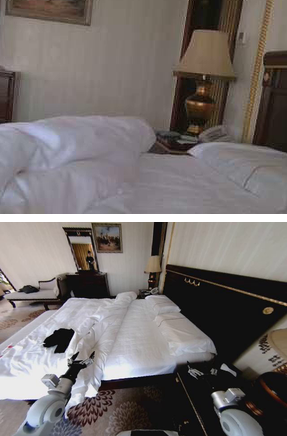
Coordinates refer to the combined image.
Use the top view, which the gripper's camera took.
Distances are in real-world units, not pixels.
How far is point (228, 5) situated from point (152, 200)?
2.15 metres

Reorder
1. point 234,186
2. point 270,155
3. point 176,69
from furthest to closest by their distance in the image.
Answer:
1. point 176,69
2. point 270,155
3. point 234,186

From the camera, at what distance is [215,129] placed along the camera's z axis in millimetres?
2481

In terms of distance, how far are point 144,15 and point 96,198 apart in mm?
3363

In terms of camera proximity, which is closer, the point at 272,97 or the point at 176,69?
the point at 272,97

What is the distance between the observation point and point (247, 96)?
8.462ft

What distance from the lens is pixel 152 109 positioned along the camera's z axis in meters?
4.00

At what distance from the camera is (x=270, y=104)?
2231mm

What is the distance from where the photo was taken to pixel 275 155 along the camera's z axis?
182.1cm

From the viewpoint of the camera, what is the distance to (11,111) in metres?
3.25

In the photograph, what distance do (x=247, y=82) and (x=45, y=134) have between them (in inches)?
83.06

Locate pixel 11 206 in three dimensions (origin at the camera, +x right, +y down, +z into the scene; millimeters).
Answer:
(-176, 133, 498)

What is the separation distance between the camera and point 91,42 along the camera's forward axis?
12.476 ft

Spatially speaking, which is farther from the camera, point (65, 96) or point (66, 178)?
point (65, 96)

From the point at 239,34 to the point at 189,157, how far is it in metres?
1.17

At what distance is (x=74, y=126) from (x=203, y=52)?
197.2 cm

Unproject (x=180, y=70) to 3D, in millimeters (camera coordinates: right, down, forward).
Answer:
(247, -243, 2711)

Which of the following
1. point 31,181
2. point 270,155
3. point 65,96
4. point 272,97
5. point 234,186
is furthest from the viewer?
point 65,96

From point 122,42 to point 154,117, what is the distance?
2.703ft

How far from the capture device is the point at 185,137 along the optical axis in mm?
2602

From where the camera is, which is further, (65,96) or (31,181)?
(65,96)

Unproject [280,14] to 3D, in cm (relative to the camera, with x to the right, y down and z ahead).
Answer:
(77.8, -52.6, 235.0)

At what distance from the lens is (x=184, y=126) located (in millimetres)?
3935
